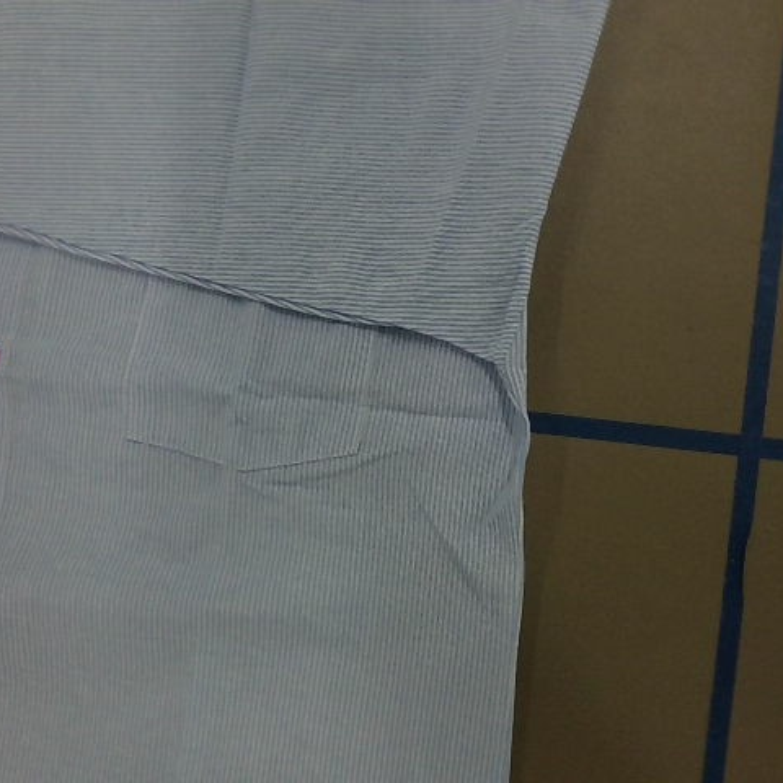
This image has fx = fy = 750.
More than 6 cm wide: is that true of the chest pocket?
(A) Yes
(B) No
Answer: A
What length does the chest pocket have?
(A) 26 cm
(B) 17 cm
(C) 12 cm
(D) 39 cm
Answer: C
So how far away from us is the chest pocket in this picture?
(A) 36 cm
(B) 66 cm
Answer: A
